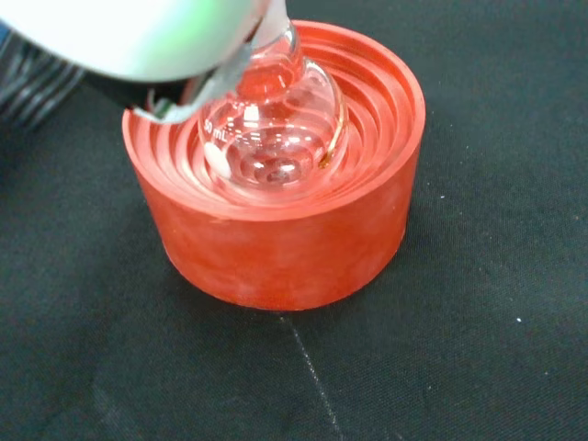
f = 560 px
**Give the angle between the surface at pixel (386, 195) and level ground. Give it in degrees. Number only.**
87

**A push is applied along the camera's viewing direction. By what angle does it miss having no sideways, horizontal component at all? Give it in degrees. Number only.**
39

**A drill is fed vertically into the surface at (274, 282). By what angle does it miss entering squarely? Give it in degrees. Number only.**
88

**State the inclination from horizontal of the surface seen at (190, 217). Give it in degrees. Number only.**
89

